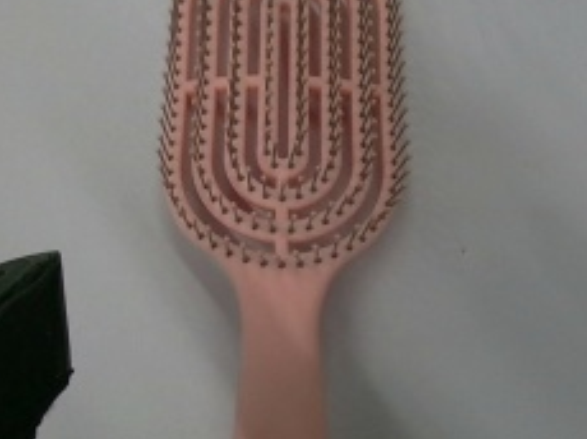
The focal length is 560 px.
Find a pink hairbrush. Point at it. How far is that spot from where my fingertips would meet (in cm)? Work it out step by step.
Where the fingertips would meet: at (323, 261), depth ~ 11.2 cm
Pink hairbrush: at (282, 121), depth ~ 16.5 cm
Ahead = object depth - fingertip depth = 16.5 - 11.2 = 5.3 cm
Right of the fingertips ~ -0.8 cm
Down from the fingertips ~ -3.9 cm
Total distance = sqrt(ahead**2 + right**2 + down**2) = sqrt(5.3**2 + (-0.8)**2 + (-3.9)**2) = 6.6 cm
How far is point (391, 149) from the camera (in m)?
0.166
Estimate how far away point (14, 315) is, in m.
0.074
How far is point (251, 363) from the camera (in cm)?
13.8
